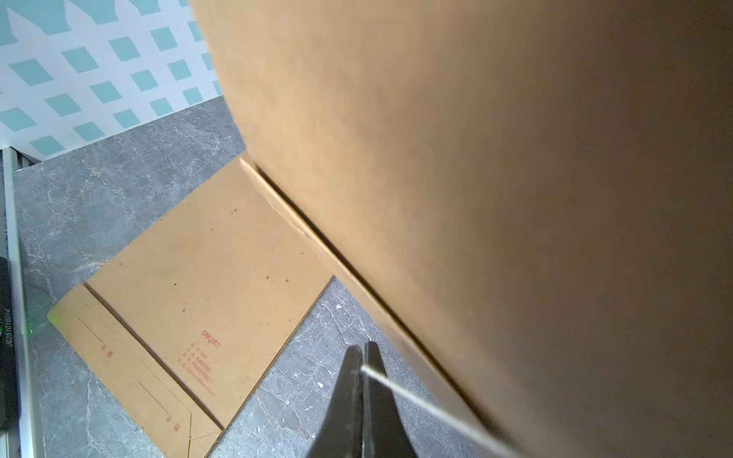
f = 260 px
Prompt: I want to know how far the spot at (266,422) is from the camera. (in m) A rough figure will do. Just the number.
Response: 0.25

Prompt: the spot at (136,375) or the spot at (90,60) nearer to camera
Response: spot at (136,375)

Prompt: Range to the spot at (76,19) (m)? A rough figure will do. Just the number.
Response: 0.36

